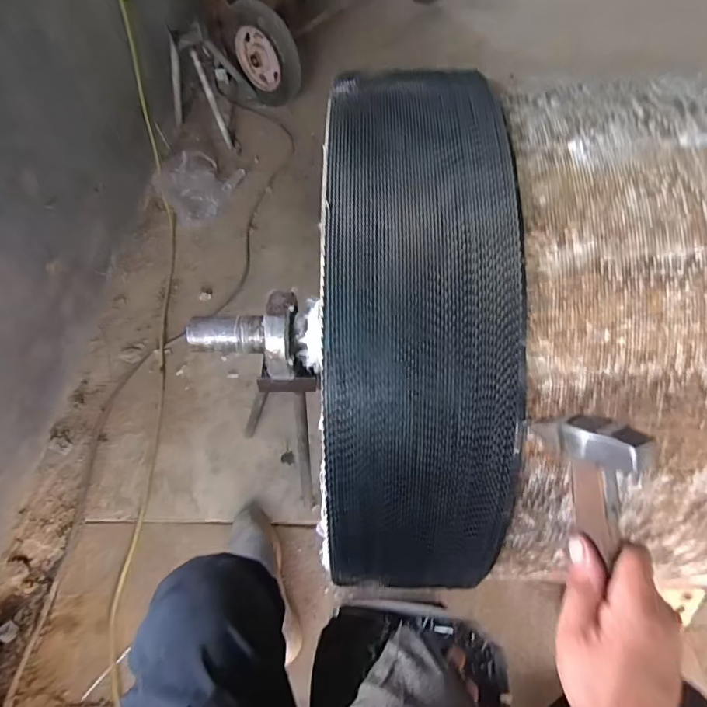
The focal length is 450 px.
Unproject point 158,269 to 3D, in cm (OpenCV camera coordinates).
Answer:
(-56.4, -24.3, 130.3)

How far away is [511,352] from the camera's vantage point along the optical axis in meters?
0.340

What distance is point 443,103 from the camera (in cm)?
39.7

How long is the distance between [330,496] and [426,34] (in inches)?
101.93

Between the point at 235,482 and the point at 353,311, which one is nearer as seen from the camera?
the point at 353,311

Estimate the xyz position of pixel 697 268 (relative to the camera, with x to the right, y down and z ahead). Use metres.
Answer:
(0.262, -0.065, 0.344)

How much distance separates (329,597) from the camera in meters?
0.853

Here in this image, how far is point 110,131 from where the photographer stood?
50.35 inches

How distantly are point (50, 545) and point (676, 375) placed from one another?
109.4 centimetres

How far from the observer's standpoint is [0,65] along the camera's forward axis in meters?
0.901

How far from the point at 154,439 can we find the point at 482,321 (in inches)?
36.31

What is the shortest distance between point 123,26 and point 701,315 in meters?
1.634

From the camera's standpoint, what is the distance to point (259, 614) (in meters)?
0.443

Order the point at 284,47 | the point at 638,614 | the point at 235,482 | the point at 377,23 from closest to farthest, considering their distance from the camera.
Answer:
the point at 638,614 < the point at 235,482 < the point at 284,47 < the point at 377,23

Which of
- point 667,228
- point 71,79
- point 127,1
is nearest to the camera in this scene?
point 667,228

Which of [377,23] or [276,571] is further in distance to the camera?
[377,23]

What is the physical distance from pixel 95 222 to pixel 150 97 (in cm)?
55.7

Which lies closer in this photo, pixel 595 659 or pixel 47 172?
pixel 595 659

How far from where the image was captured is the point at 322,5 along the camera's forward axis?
228.2cm

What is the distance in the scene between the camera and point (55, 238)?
107.2cm

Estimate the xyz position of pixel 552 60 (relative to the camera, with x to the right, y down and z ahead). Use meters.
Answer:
(0.956, -1.408, 2.175)

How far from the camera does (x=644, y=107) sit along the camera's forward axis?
0.405 metres

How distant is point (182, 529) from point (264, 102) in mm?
1606
